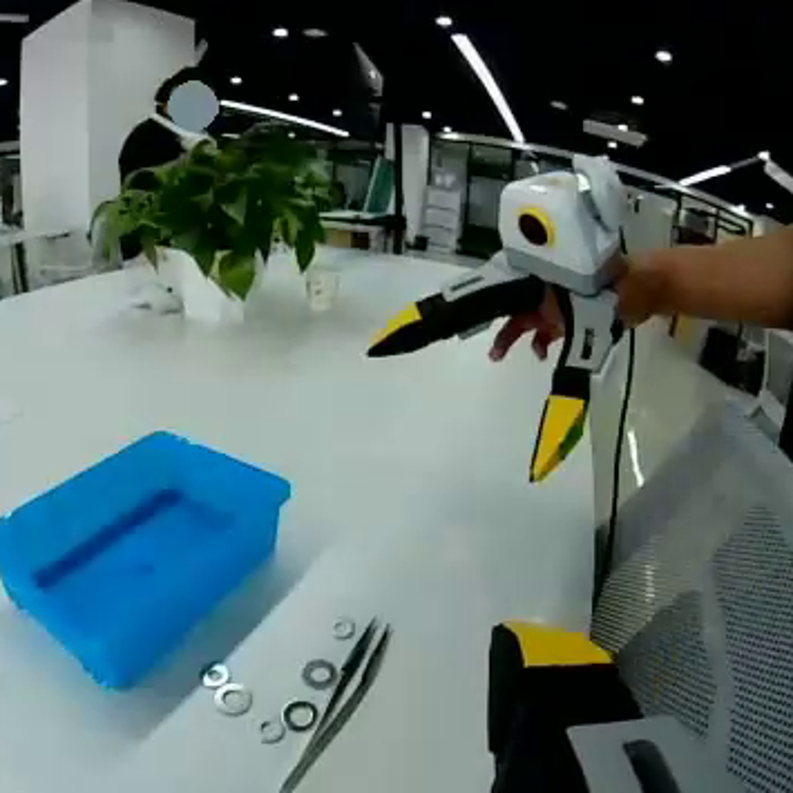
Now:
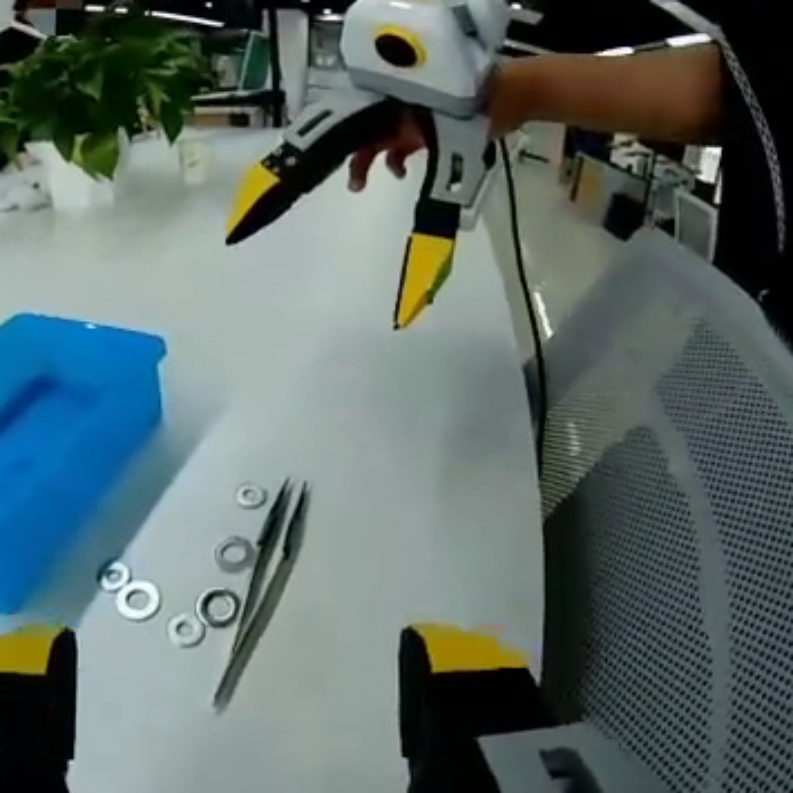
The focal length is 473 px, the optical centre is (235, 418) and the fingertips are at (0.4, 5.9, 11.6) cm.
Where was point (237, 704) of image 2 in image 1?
out of view
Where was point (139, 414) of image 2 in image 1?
[257, 544]
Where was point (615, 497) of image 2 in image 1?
[651, 658]
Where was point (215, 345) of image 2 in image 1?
[327, 479]
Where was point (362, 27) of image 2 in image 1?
[508, 208]
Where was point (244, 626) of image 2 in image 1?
[318, 734]
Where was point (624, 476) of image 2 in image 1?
[663, 640]
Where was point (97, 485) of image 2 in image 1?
[212, 598]
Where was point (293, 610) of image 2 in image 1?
[361, 726]
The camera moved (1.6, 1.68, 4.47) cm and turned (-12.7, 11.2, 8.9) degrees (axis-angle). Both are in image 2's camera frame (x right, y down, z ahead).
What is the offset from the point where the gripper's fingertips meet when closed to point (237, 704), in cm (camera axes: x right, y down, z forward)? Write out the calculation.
Match in image 1: out of view, so can't triangulate
Depth ≈ 15.9 cm
Right of the camera ≈ 0.1 cm
Down from the camera ≈ 11.1 cm
Offset = (right, down, depth) − fingertips = (0.1, 11.1, 15.9) − (0.4, 5.9, 11.6) = (-0.3, 5.2, 4.3) cm
Between the fingers? no
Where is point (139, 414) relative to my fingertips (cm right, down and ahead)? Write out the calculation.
Match in image 1: (257, 544)
Lens distortion: too large to triangulate
Depth ≈ 25.4 cm
Right of the camera = (x − centre x) × depth / focal length = (139 − 235) × 25.4 / 473 = -5.2 cm
Down from the camera = (y − centre y) × depth / focal length = (414 − 418) × 25.4 / 473 = -0.2 cm
Offset = (right, down, depth) − fingertips = (-5.2, -0.2, 25.4) − (0.4, 5.9, 11.6) = (-5.6, -6.1, 13.8) cm
Between the fingers? no
